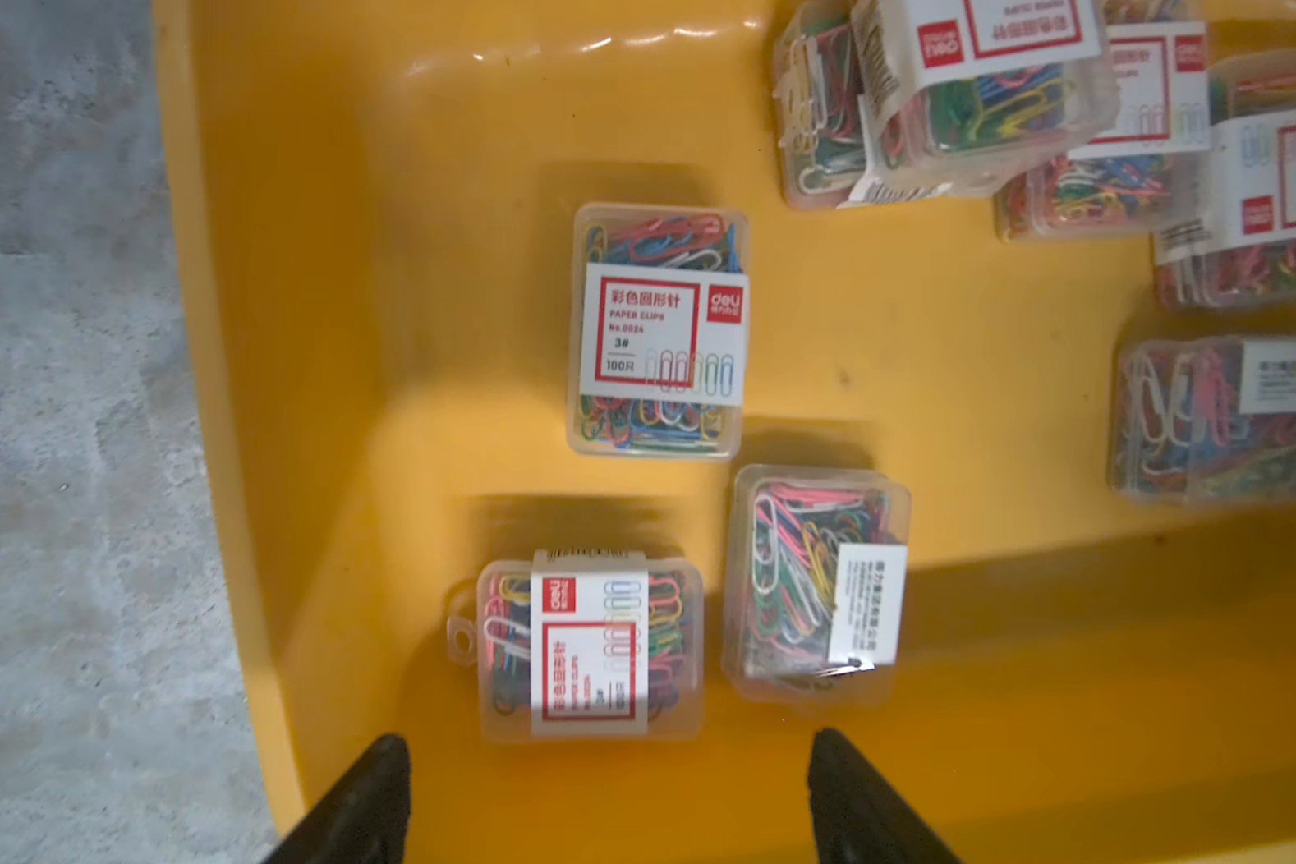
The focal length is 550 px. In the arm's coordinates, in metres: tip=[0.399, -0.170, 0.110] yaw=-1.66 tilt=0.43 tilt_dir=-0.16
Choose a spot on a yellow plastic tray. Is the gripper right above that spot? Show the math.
Yellow plastic tray: pixel (1140, 723)
Spot straight below the gripper: (600, 606)
Offset right in the image ≈ 0.174 m
Offset up in the image ≈ -0.038 m
Image right, in the arm's axes = (cos(yaw), sin(yaw)) = (cos(-1.66), sin(-1.66)) = (-0.089, -0.996)
Image up, in the arm's axes = (-sin(yaw), cos(yaw)) = (0.996, -0.089)
Move = offset right * image right + offset up * image up = 0.174 * (-0.089, -0.996) + (-0.038) * (0.996, -0.089) = (-0.053, -0.170) m
Goal = tip + move = (0.399, -0.170) + (-0.053, -0.170) = (0.346, -0.340) m
Length of the move = sqrt((-0.053)^2 + (-0.170)^2) = 0.178 m
Lined up (within 0.02 m)? 0.178 >= 0.02, so no
